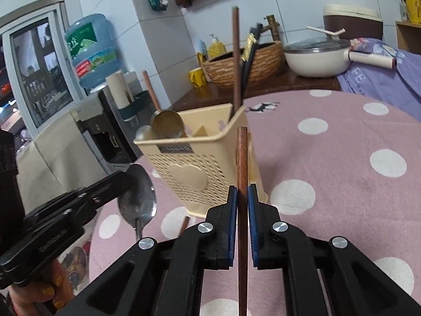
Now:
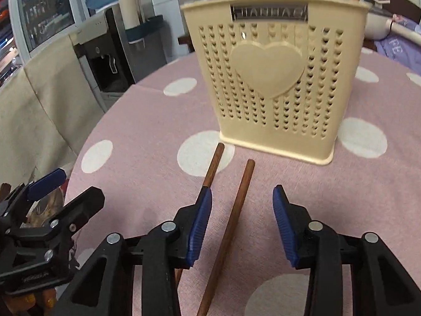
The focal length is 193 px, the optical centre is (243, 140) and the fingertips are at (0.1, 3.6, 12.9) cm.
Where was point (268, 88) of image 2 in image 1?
[195, 186]
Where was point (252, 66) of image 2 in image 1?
[182, 176]
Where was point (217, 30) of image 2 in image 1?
[157, 157]
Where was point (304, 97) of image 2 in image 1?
[216, 189]
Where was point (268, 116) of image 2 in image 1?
[204, 200]
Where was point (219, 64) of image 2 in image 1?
[166, 174]
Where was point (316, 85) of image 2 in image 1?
[218, 183]
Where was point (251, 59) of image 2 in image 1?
[179, 173]
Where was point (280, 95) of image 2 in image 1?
[203, 189]
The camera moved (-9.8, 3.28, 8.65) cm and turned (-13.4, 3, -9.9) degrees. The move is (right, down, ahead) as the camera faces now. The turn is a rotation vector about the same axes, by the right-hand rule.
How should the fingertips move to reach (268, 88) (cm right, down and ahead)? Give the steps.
Same point in image 1: (195, 186)
Lens distortion: small
Corrected for the turn = (195, 186) rotated by (13.4, -3, 9.9) degrees = (182, 131)
Disparity in x = 182 - 268 = -86 px
Pixels from centre = 182 - 243 = -61 px
Depth = (focal length · move right - pixels from centre · move ahead) / disparity = (193 · (-9.8) - (-61) · 8.65) / (-86) = (-1891.4 - (-527.65)) / (-86) = -1363.75 / (-86) = 15.9 cm
Right of the camera ≈ 2.1 cm
Down from the camera ≈ -4.4 cm
Offset = (right, down, depth) - fingertips = (2.1, -4.4, 15.9) - (0.1, 3.6, 12.9) = (2.0, -8.0, 3.0) cm
Between the fingers? no
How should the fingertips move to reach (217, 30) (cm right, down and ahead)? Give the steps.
Same point in image 1: (157, 157)
Lens distortion: too large to triangulate
Depth ≈ 12.8 cm
Right of the camera ≈ -1.9 cm
Down from the camera ≈ -8.3 cm
Offset = (right, down, depth) - fingertips = (-1.9, -8.3, 12.8) - (0.1, 3.6, 12.9) = (-2.0, -11.9, -0.1) cm
Between the fingers? no
